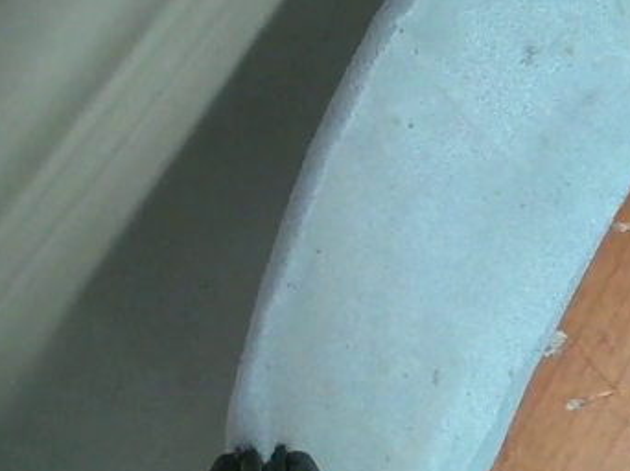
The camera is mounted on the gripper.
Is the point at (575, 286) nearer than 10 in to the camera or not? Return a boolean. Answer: True
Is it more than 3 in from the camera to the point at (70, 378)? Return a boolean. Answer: True
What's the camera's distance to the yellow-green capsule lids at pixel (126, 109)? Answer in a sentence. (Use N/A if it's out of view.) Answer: N/A
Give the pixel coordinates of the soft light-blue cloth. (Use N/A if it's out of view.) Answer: (509, 142)
